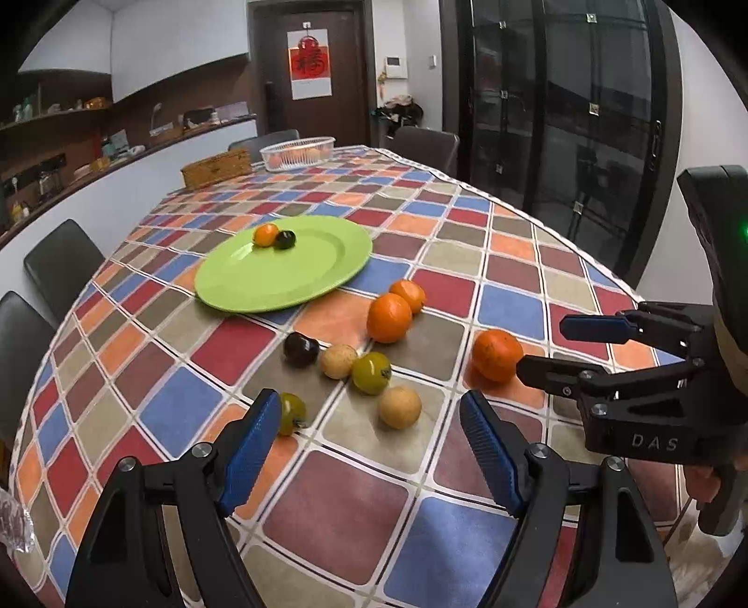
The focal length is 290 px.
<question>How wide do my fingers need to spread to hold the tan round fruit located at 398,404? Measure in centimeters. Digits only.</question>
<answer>2.6</answer>
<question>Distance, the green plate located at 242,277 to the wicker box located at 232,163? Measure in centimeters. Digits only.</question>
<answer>76.5</answer>
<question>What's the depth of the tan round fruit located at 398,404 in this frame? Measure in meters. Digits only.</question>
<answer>0.169</answer>
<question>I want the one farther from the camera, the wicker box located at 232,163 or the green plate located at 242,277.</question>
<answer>wicker box</answer>
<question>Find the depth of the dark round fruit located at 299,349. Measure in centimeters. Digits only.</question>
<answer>21.1</answer>
